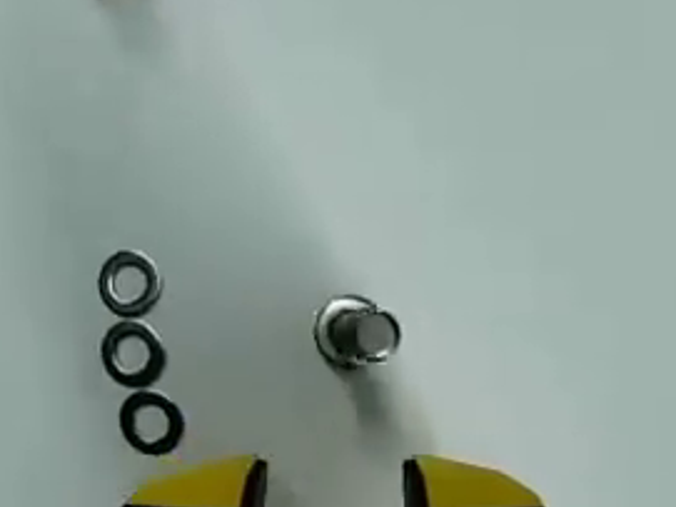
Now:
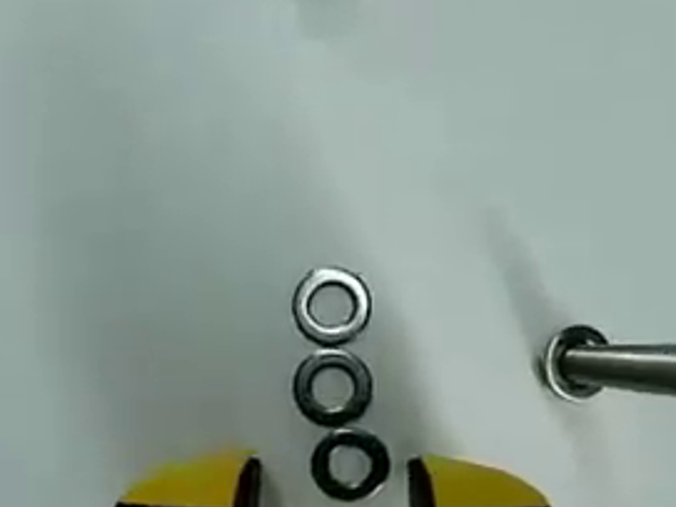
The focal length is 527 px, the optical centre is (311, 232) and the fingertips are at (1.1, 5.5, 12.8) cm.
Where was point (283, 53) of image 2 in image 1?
[109, 72]
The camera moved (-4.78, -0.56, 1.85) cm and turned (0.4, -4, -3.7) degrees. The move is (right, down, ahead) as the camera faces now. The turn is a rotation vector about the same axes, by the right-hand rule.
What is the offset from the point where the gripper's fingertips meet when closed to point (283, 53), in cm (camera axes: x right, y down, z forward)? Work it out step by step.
Match in image 1: (109, 72)
Lens distortion: too large to triangulate
Depth by eye ≈ 14.9 cm
Right of the camera ≈ -0.8 cm
Down from the camera ≈ -5.3 cm
Offset = (right, down, depth) - fingertips = (-0.8, -5.3, 14.9) - (1.1, 5.5, 12.8) = (-1.9, -10.8, 2.1) cm
Is that point where the fingertips would close? no
